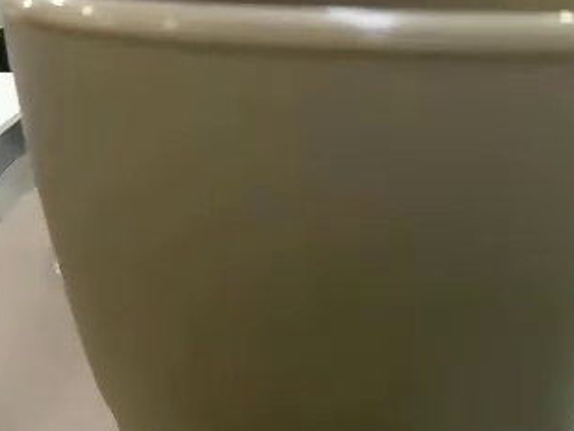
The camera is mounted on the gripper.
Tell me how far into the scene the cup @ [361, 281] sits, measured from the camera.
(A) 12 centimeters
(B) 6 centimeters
(B)
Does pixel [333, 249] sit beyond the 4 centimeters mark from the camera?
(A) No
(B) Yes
(B)
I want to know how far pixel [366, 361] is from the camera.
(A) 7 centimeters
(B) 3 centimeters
(A)
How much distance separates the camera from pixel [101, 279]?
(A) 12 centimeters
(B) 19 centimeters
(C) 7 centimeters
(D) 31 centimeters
(C)
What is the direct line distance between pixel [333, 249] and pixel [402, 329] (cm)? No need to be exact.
1 centimeter.
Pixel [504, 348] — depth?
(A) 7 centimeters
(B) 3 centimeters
(A)
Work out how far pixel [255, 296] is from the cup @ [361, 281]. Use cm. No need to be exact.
1 centimeter.
